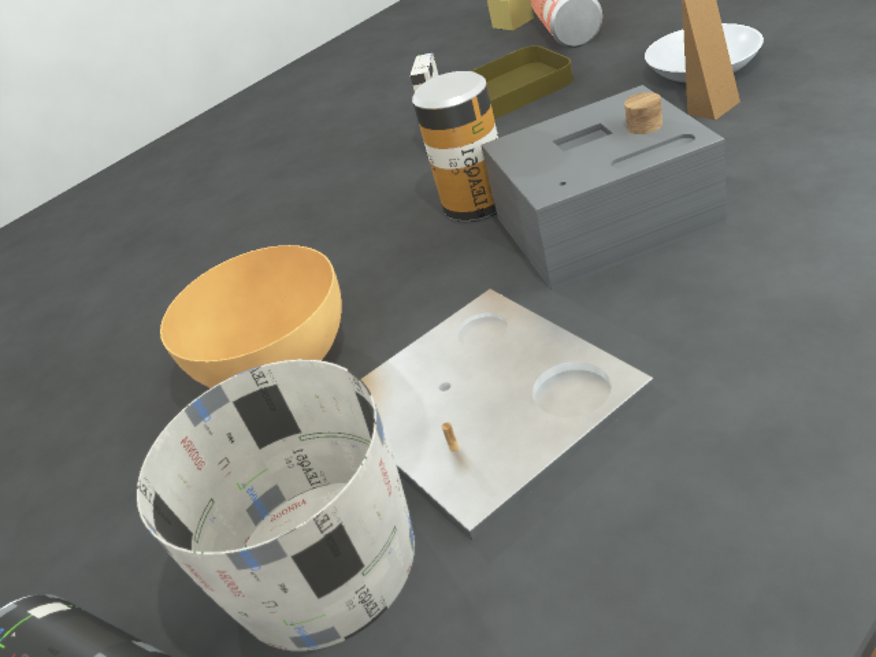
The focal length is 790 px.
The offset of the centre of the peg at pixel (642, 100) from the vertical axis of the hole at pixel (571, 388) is 9.2 in.
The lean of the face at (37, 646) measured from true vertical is 81°.
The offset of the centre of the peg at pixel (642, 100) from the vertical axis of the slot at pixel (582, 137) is 2.0 in.
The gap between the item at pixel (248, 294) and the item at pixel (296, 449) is 2.8 in.
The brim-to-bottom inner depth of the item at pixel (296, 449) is 4.1 in.
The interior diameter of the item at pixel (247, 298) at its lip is 5.4 in.
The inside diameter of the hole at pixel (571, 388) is 2.1 in.
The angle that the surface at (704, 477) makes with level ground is 0°.
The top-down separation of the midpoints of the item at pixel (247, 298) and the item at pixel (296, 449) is 8.1 in.
